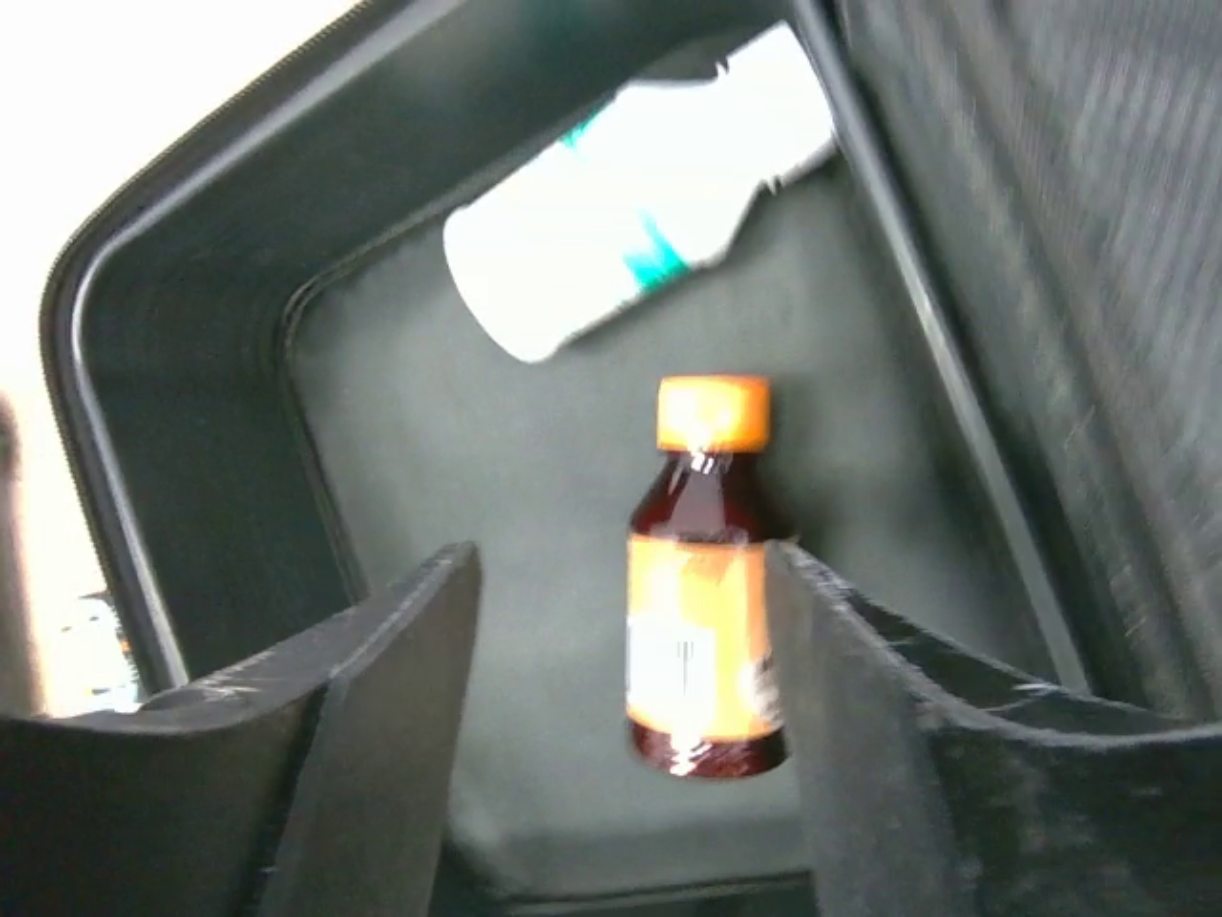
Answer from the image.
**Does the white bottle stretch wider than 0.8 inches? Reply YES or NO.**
YES

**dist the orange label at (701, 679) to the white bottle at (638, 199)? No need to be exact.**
It's about 5 inches.

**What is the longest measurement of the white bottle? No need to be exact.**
That's around 4 inches.

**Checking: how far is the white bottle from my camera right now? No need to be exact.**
7 inches or so.

